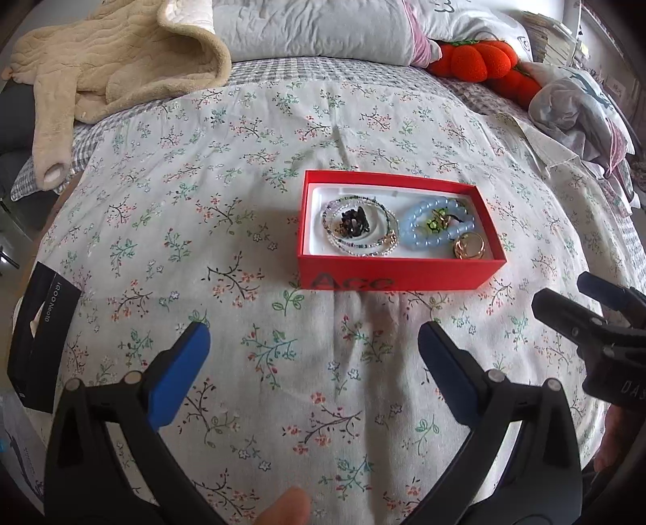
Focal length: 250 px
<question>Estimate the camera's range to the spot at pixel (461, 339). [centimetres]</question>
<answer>18.7</answer>
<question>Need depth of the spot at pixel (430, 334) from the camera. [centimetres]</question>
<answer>9.8</answer>
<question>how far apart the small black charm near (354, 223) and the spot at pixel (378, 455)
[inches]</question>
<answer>7.5</answer>
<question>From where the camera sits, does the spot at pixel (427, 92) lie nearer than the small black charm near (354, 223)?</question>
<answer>No</answer>
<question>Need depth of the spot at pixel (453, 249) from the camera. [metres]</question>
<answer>0.191</answer>
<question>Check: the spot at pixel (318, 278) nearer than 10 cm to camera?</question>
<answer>No</answer>
